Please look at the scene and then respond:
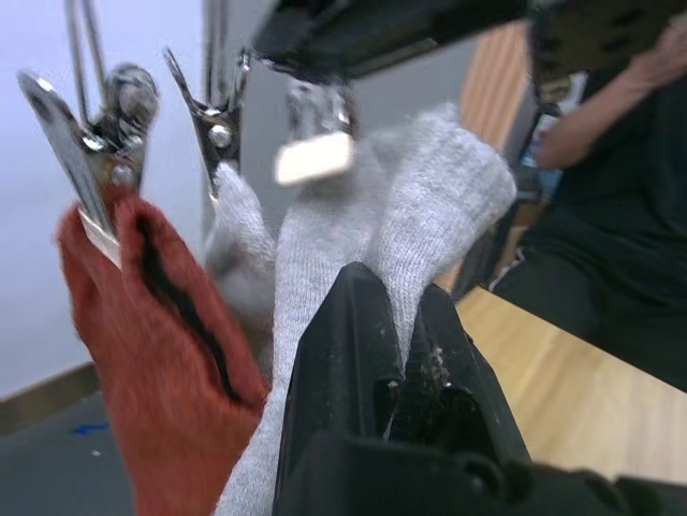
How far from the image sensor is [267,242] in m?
0.12

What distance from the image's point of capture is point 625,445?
0.32 m

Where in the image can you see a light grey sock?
[231, 231]

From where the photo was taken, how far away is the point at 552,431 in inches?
13.04

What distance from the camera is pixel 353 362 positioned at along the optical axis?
0.207 feet

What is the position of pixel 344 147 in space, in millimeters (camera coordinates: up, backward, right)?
(32, -123, 0)

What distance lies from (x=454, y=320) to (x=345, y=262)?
1.26 inches

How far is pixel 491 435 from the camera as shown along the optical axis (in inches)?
2.30

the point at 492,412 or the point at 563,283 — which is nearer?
the point at 492,412

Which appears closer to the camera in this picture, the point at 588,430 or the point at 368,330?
the point at 368,330

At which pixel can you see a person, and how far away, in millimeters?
(632, 216), 857 millimeters

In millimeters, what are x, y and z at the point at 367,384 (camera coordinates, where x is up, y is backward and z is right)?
(-18, -60, 3)

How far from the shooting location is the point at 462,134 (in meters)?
0.10

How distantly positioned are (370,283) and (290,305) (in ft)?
0.09

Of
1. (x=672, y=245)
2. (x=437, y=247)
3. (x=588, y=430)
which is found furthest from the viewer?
(x=672, y=245)

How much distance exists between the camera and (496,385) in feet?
0.21

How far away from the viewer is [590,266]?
879mm

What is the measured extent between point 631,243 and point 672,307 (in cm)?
14.7

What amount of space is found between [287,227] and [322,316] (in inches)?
1.69
